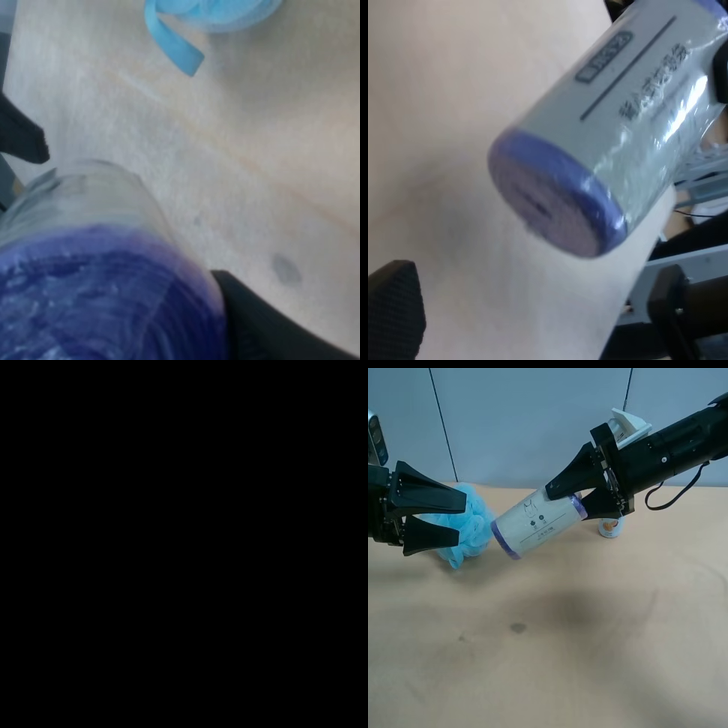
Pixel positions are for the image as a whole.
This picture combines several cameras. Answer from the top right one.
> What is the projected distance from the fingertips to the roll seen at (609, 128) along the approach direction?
About 6.7 centimeters.
